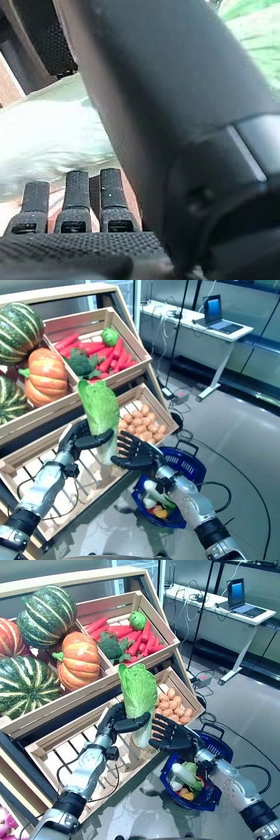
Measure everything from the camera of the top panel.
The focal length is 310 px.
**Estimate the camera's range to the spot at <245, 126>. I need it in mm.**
About 57 mm from the camera.

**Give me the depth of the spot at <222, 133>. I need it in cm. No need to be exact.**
6 cm.

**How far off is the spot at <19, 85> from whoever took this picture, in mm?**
Approximately 556 mm.

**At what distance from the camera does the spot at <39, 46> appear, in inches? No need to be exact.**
I'd say 10 in.

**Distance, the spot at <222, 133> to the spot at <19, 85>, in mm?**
It's about 562 mm.

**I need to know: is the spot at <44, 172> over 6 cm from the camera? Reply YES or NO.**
YES

